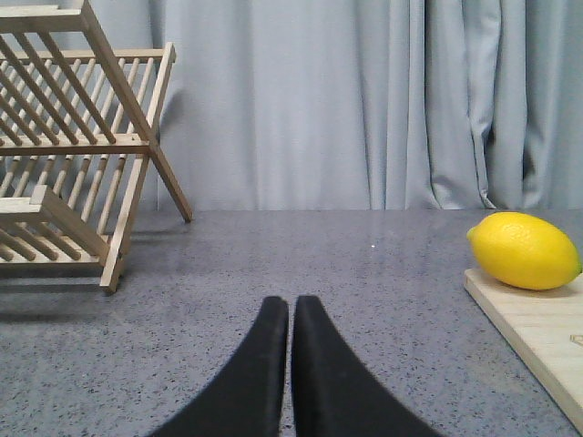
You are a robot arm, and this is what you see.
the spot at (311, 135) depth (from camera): 29.9 in.
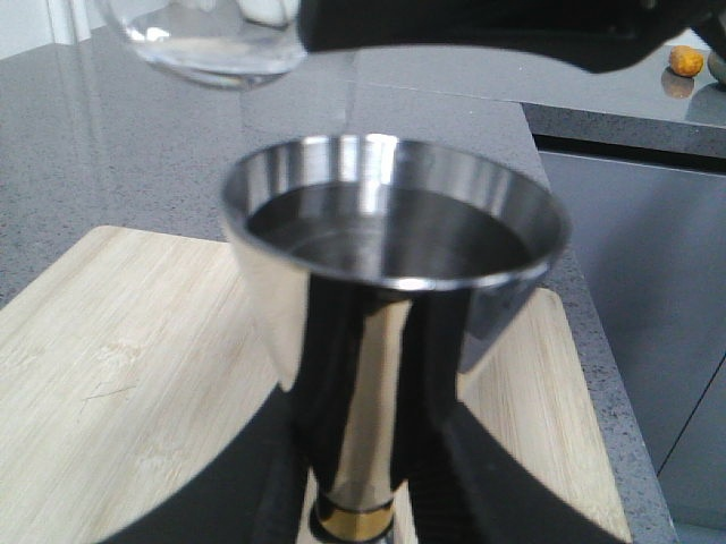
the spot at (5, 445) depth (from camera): 8.2 in.
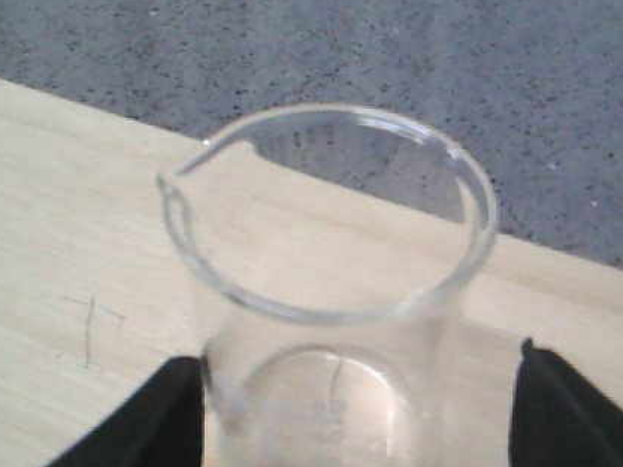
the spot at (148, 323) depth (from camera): 6.6 in.
